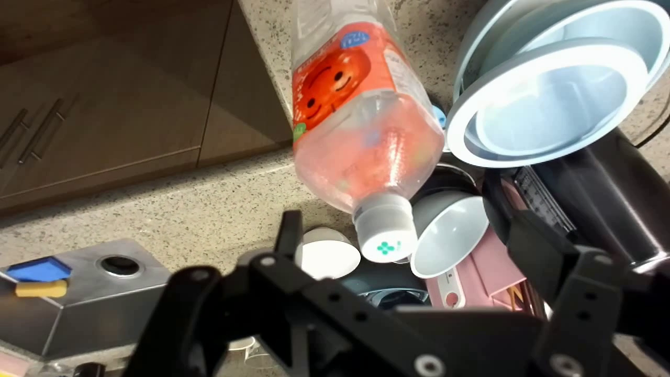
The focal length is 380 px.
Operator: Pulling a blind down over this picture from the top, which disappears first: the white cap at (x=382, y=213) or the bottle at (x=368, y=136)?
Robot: the bottle
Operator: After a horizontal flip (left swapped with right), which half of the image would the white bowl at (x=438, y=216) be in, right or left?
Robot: left
